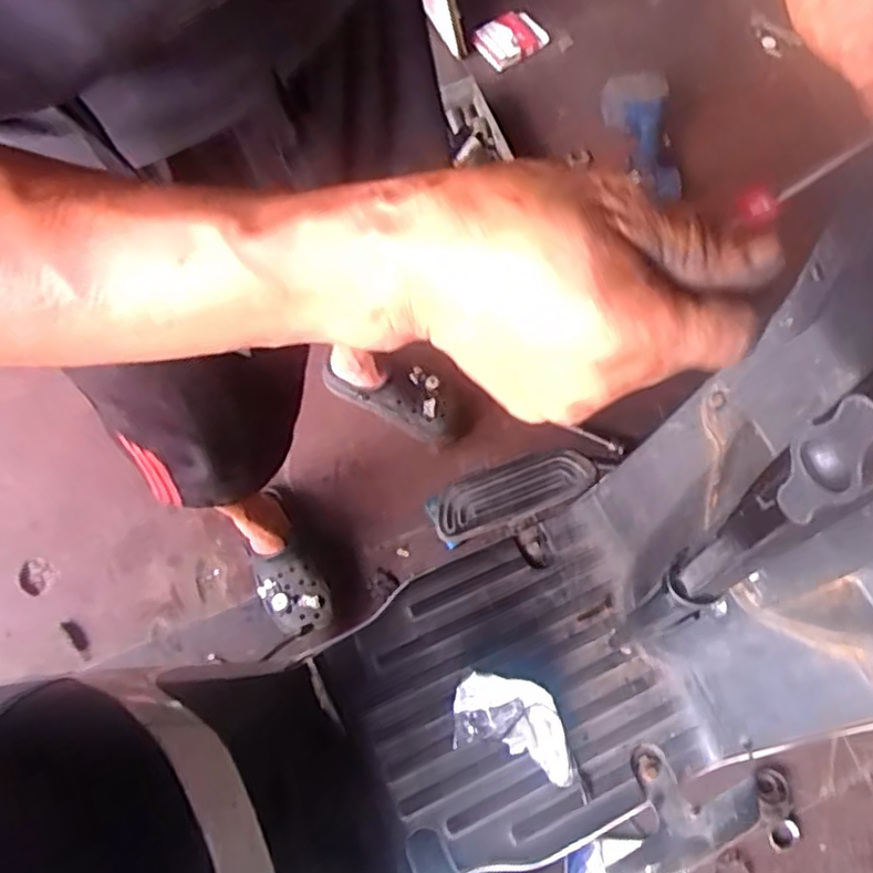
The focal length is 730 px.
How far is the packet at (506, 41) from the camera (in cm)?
144.7
